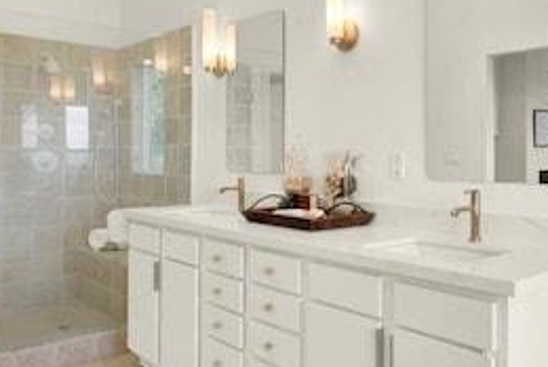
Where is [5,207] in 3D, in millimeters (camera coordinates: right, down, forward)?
(-1623, 136, 3937)

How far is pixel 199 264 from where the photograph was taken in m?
2.68

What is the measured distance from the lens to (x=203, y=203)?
3.74 m

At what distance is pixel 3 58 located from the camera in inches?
152

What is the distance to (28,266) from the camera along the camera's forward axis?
4064 mm

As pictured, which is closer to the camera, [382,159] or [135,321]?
[382,159]

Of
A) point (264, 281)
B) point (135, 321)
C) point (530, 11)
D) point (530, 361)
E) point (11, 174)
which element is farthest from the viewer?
point (11, 174)

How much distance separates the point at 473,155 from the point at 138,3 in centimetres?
336

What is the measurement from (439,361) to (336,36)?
61.0 inches

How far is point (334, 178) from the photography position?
2.59m

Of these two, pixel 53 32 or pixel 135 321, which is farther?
pixel 53 32

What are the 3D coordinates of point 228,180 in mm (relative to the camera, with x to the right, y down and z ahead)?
(-238, -28, 3522)

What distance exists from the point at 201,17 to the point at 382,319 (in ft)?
8.62

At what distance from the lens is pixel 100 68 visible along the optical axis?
4.18 metres

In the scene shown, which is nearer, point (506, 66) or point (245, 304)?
point (506, 66)

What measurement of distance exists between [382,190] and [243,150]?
1.17 meters

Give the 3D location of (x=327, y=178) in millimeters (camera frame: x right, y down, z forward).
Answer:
(270, -29, 2645)

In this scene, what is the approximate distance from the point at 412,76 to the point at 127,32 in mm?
2673

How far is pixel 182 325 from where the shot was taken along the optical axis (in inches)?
110

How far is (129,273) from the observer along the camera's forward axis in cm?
330

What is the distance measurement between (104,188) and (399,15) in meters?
2.64

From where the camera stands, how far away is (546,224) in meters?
1.79

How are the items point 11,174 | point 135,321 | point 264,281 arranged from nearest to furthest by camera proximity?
point 264,281 → point 135,321 → point 11,174
